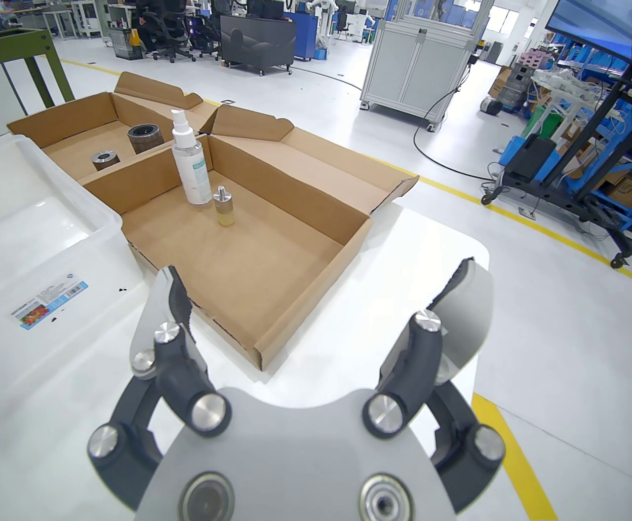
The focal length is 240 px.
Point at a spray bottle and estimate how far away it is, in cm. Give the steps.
Position in the image: (187, 149)
Opposite edges: (176, 110), (203, 205)
Apparent size = √((203 - 176)² + (205 - 110)²) = 99 px
Real size ≈ 14.0 cm
Depth = focal length · real size / apparent size = 240 · 14.0 / 99 = 33.9 cm
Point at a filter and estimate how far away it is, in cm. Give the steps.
Position in the image: (145, 136)
Opposite edges: (130, 142), (159, 130)
Apparent size = √((159 - 130)² + (142 - 130)²) = 31 px
Real size ≈ 5.1 cm
Depth = focal length · real size / apparent size = 240 · 5.1 / 31 = 39.5 cm
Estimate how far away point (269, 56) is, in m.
3.255
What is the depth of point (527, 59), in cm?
292.9
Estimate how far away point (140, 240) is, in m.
0.334
